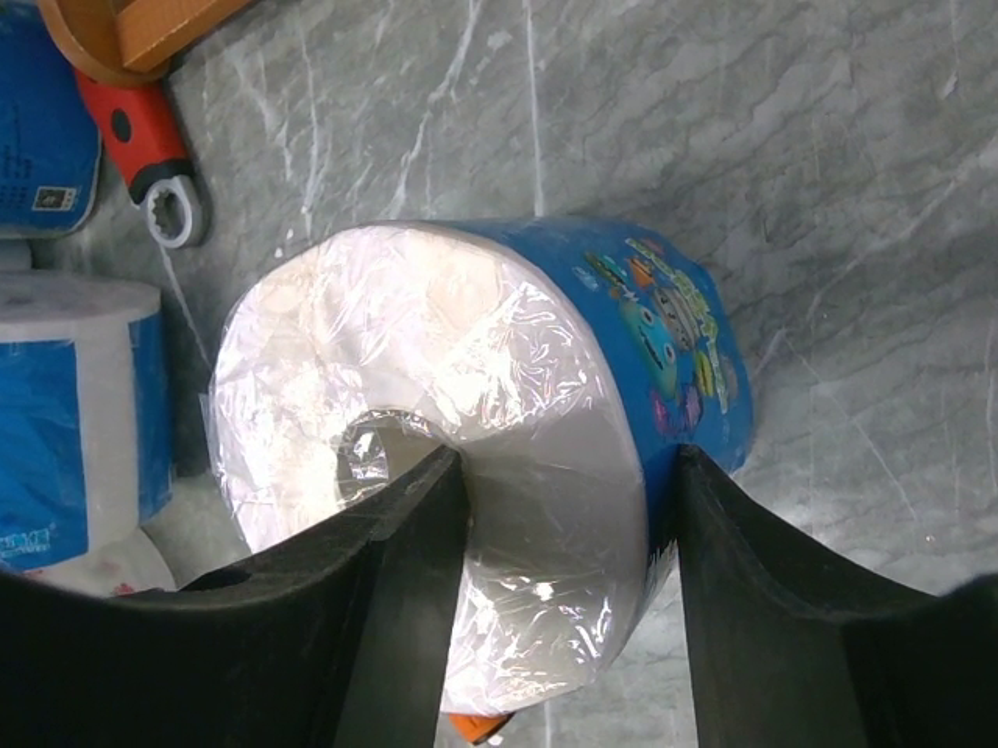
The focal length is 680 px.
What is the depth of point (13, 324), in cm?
24.1
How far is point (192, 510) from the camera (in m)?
0.34
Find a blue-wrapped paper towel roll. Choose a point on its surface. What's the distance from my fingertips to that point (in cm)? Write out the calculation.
Where the fingertips would meet: at (572, 456), depth ≈ 14.9 cm
Blue-wrapped paper towel roll: at (47, 404), depth ≈ 25.3 cm
Ahead = object depth - fingertip depth = 25.3 - 14.9 = 10.4 cm
Right of the fingertips ≈ -20.3 cm
Down from the fingertips ≈ -0.6 cm
Total distance = sqrt(ahead^2 + right^2 + down^2) = sqrt(10.4^2 + (-20.3)^2 + (-0.6)^2) = 22.8 cm
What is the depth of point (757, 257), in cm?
20.5
